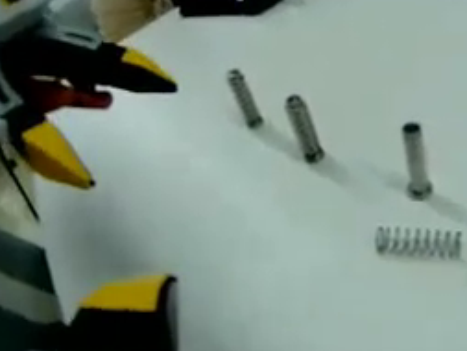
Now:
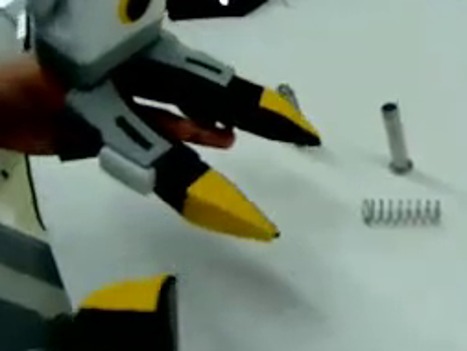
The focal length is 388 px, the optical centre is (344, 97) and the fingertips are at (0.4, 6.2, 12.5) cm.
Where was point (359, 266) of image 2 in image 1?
[369, 298]
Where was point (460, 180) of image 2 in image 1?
out of view
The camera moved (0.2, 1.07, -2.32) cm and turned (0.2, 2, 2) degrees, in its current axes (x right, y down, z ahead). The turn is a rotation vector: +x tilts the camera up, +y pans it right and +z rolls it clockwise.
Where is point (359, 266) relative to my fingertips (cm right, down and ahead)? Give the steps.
In image 1: (369, 298)
Lens distortion: too large to triangulate
Depth ≈ 22.2 cm
Right of the camera ≈ 0.9 cm
Down from the camera ≈ 10.4 cm
From the fingertips = (right, down, depth) − fingertips = (0.9, 10.4, 22.2) − (0.4, 6.2, 12.5) = (0.5, 4.2, 9.7) cm
Between the fingers? no
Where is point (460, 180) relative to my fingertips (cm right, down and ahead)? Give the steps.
In image 1: out of view, so can't triangulate
Depth ≈ 25.8 cm
Right of the camera ≈ 8.1 cm
Down from the camera ≈ 5.7 cm
From the fingertips = (right, down, depth) − fingertips = (8.1, 5.7, 25.8) − (0.4, 6.2, 12.5) = (7.7, -0.5, 13.3) cm
Between the fingers? no
